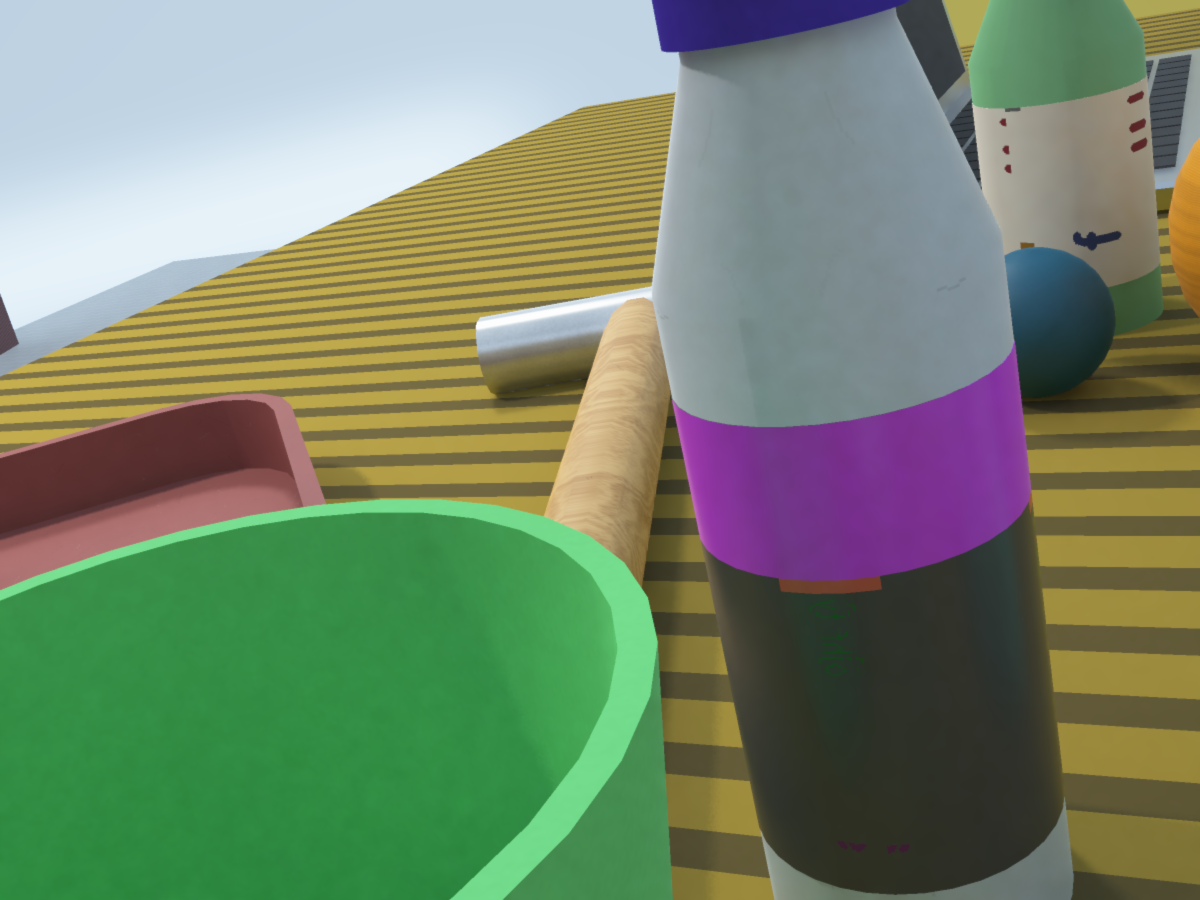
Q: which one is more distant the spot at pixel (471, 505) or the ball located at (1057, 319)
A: the ball located at (1057, 319)
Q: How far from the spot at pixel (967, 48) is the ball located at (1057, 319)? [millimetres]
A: 776mm
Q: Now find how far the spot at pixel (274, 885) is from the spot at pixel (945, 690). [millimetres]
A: 83mm
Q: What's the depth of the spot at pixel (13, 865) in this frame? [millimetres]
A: 140mm
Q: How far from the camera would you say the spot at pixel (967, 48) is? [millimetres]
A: 1059mm
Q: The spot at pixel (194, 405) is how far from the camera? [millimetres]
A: 448mm
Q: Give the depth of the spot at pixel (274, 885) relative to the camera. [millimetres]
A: 152mm
